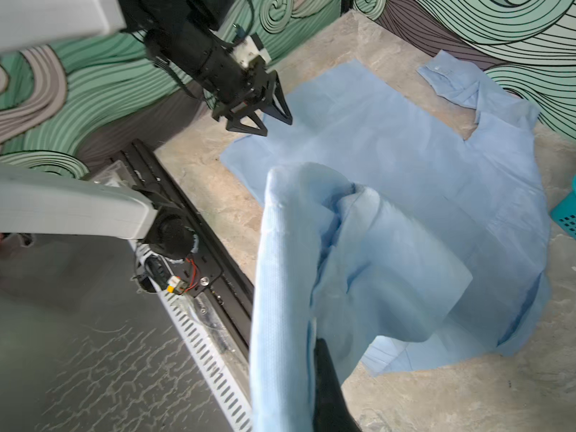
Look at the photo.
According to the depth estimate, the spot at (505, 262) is 42.0 cm from the camera.
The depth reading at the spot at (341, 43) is 68.0 cm.
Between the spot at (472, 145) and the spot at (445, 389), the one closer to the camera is the spot at (445, 389).
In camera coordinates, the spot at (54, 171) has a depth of 58.0 cm.
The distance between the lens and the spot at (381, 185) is 50.8 cm.
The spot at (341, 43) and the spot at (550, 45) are 46.9 cm apart.
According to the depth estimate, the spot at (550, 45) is 44.6 cm from the camera.
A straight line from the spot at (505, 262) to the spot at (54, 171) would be 95.0 cm long.
